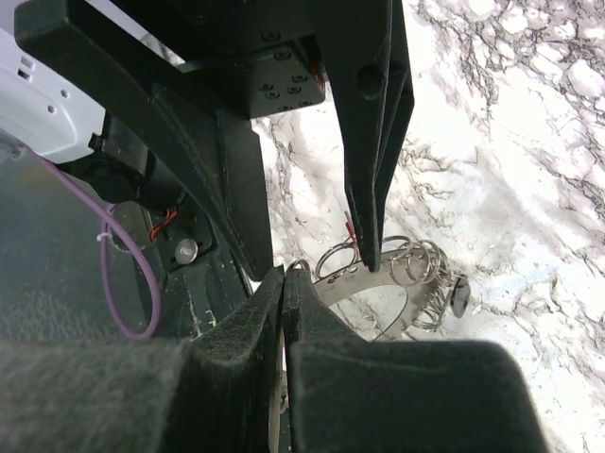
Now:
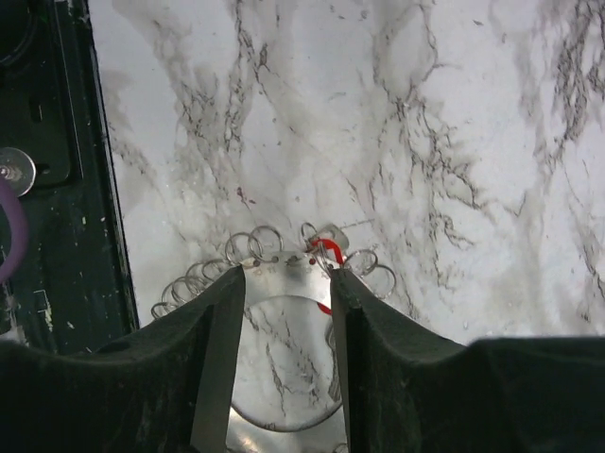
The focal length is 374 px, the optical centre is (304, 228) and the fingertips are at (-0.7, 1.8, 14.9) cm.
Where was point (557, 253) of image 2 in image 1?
[520, 174]
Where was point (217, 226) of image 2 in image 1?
[290, 242]
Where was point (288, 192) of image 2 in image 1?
[323, 209]
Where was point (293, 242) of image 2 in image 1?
[335, 235]
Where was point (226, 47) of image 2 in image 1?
[271, 152]
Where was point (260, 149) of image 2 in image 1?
[301, 193]
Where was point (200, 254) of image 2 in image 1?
[284, 261]
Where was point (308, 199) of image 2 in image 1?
[336, 208]
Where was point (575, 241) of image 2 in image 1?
[530, 160]
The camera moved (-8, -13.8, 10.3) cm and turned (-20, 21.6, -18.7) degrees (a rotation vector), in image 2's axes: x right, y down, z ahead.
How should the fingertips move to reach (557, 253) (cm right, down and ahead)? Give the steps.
Match in image 1: (520, 174)
Lens distortion: small
With the camera's turn undone = (520, 174) rotated by (20, -21.6, 18.7) degrees = (396, 97)
Disparity in x = 396 - 557 = -161 px
Pixels from centre = 396 - 304 = 92 px
Depth = (focal length * move right - pixels from centre * move ahead) / disparity = (374 * (-8) - 92 * 10.3) / (-161) = (-2992 - 947.6) / (-161) = -3939.6 / (-161) = 24.5 cm
Right of the camera: about 16.8 cm
Down from the camera: about 1.7 cm
Offset = (right, down, depth) - fingertips = (16.8, 1.7, 24.5) - (-0.7, 1.8, 14.9) = (17.5, -0.1, 9.6) cm
Between the fingers? no
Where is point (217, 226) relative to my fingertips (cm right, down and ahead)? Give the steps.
Match in image 1: (290, 242)
Lens distortion: small
With the camera's turn undone = (290, 242) rotated by (20, -21.6, 18.7) degrees = (155, 71)
Disparity in y = 71 - 226 = -155 px
Pixels from centre = 71 - 228 = -157 px
Depth = (focal length * move down - pixels from centre * move ahead) / disparity = (374 * (-13.8) - (-157) * 10.3) / (-155) = (-5161.2 - (-1617.1)) / (-155) = -3544.1 / (-155) = 22.9 cm
Right of the camera = (x - centre x) * depth / focal length = (217 - 304) * 22.9 / 374 = -5.3 cm
Down from the camera = (y - centre y) * depth / focal length = (226 - 228) * 22.9 / 374 = -0.1 cm
Offset = (right, down, depth) - fingertips = (-5.3, -0.1, 22.9) - (-0.7, 1.8, 14.9) = (-4.6, -1.9, 8.0) cm
Between the fingers? no
